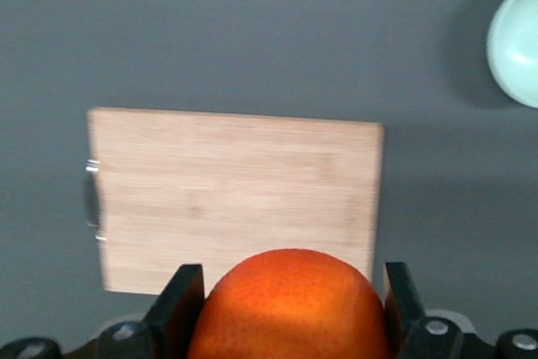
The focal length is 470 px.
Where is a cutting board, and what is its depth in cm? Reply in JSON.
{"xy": [208, 189], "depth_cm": 54.6}
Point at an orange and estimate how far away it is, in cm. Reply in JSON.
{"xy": [291, 334], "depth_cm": 12.5}
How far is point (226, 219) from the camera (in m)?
0.556
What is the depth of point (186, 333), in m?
0.136
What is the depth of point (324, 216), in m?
0.551
